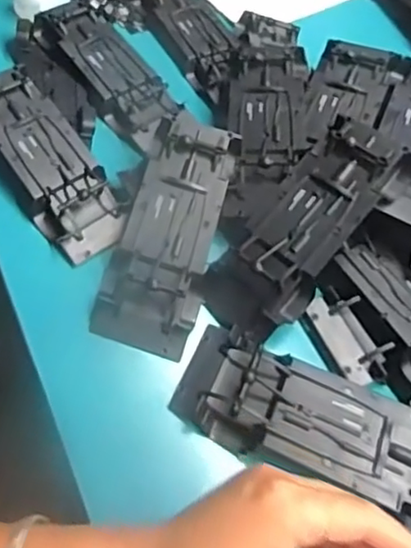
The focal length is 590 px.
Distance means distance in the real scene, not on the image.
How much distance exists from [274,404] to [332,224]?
0.141 meters

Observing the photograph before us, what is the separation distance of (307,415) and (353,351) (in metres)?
0.075

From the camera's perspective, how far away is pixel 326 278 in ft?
1.669

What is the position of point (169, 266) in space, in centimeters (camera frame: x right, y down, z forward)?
(-3.0, -0.8, 47.5)

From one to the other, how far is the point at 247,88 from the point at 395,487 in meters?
0.343

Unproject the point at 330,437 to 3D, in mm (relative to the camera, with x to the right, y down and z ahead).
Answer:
(78, 101, 434)

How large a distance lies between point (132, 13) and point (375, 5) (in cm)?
32.5

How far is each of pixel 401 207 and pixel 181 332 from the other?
0.659ft

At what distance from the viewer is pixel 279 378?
45.6 cm

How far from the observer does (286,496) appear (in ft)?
1.039

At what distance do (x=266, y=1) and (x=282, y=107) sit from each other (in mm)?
261

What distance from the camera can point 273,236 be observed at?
488 millimetres

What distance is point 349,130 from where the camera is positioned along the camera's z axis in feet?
1.628

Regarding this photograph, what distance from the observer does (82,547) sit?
1.069 feet

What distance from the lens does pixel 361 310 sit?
50.1 cm

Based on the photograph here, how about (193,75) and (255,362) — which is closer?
(255,362)

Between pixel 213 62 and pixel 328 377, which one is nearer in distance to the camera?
pixel 328 377

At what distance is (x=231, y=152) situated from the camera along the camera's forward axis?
1.701ft

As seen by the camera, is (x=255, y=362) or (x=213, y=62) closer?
(x=255, y=362)

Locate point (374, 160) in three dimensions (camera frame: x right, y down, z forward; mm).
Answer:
(132, -92, 482)

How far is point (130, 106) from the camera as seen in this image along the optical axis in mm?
562
